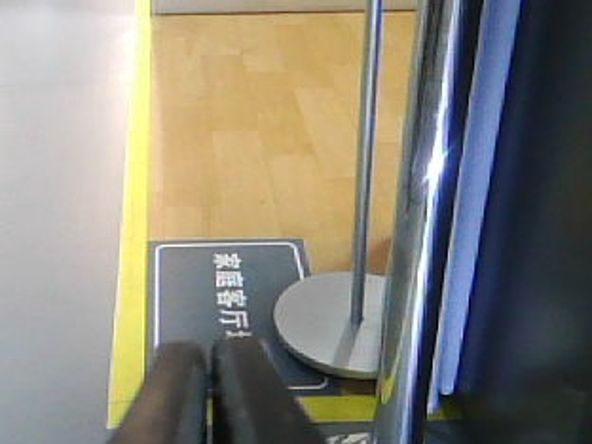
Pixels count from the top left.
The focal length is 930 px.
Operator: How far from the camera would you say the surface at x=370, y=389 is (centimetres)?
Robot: 150.2
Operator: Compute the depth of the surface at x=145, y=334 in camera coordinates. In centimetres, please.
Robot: 158.3
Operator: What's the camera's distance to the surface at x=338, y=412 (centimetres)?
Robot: 145.3
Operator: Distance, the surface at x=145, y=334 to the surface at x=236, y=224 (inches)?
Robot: 15.4
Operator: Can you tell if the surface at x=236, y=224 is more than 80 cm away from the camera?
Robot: yes
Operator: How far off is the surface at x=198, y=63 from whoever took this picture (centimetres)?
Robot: 261.4
